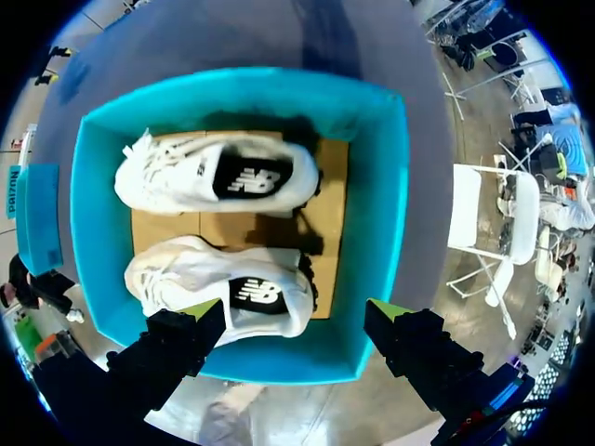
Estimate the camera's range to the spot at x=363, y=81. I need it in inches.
10.0 inches.
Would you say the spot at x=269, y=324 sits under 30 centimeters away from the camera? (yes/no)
Yes.
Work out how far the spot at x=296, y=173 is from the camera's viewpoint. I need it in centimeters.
14.9 centimeters.
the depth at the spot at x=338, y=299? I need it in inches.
10.5 inches.
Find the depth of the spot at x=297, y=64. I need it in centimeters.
24.2 centimeters.
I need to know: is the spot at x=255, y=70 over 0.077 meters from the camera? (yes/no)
Yes.
